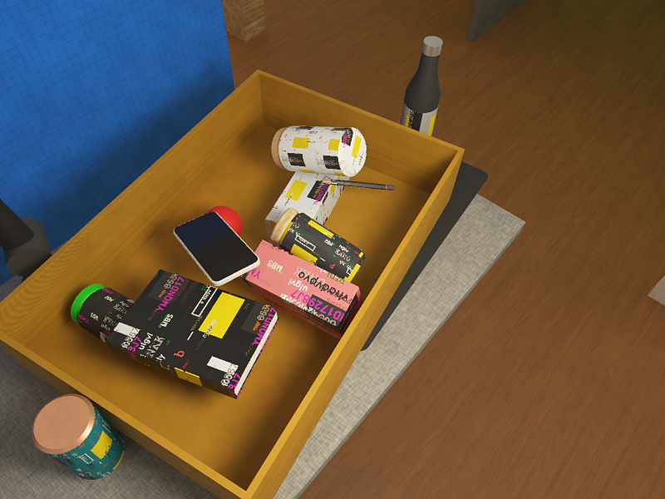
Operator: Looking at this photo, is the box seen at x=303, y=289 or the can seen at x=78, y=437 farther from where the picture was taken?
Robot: The box is farther.
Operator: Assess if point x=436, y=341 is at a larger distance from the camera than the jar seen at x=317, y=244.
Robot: yes
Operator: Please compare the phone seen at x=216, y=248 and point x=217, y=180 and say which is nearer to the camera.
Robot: The phone seen at x=216, y=248 is nearer.
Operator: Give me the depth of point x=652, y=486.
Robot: About 155.9cm.
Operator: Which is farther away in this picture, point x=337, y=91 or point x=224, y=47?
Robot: I'd go with point x=337, y=91.
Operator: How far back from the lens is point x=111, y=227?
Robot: It's 77.9cm away.
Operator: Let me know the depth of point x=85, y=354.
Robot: Looks like 75.2cm.
